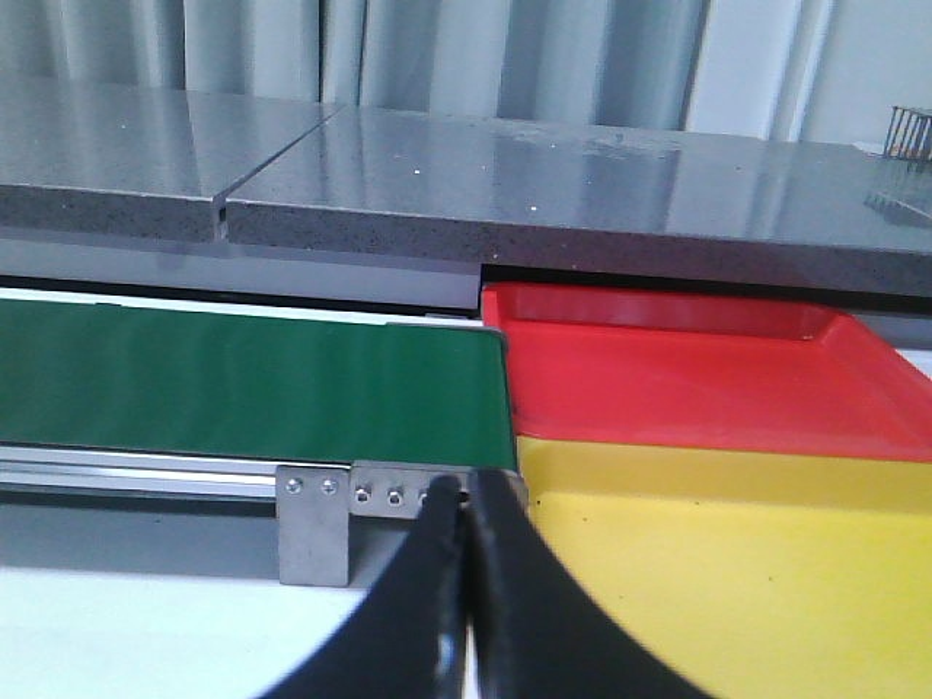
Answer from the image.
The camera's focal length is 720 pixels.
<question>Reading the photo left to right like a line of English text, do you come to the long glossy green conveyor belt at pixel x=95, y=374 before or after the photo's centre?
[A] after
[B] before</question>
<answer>[B]</answer>
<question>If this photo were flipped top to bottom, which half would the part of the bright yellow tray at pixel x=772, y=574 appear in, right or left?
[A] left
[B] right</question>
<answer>[B]</answer>
